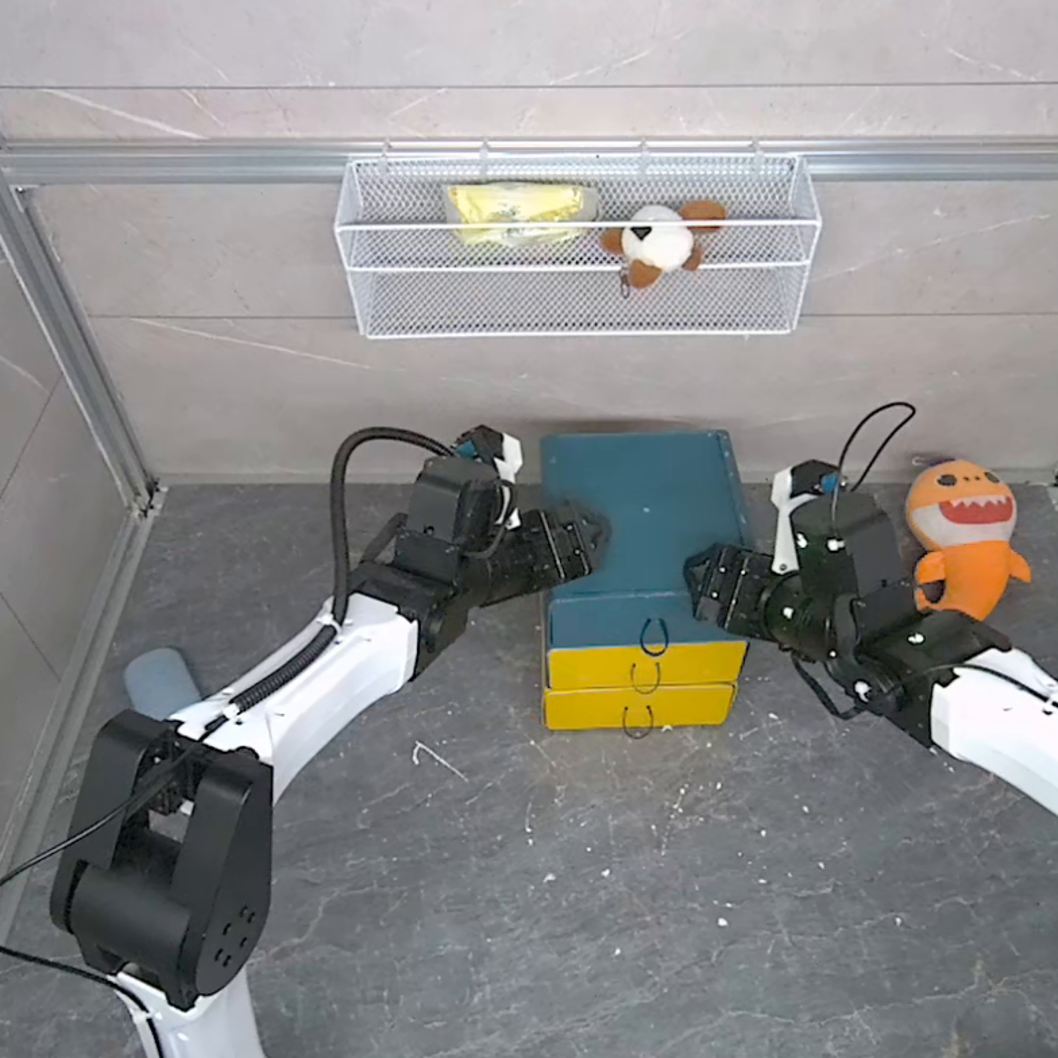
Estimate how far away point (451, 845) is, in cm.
93.3
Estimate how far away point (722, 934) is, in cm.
87.6
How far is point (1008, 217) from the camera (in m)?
1.00
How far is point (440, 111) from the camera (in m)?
0.92
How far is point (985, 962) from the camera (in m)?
0.86
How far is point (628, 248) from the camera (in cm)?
88.3
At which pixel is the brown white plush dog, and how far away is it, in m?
(655, 242), 0.865 m
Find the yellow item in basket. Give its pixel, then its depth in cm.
(483, 215), 85.5 cm
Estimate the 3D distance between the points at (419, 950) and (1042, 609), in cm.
76.8
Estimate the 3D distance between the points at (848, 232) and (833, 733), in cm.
51.4
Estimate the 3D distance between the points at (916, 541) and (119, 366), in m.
0.95
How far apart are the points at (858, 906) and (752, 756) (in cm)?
17.2
